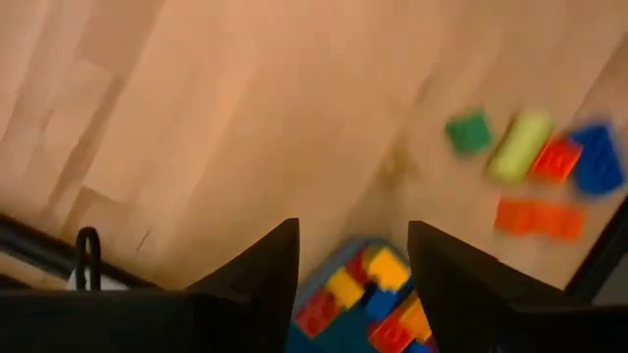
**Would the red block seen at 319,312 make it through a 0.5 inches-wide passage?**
no

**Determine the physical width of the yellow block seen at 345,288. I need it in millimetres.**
21 millimetres

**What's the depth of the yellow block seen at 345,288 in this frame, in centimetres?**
27.0 centimetres

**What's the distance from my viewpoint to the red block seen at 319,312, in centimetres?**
26.9 centimetres

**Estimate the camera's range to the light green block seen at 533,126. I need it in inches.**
10.7 inches

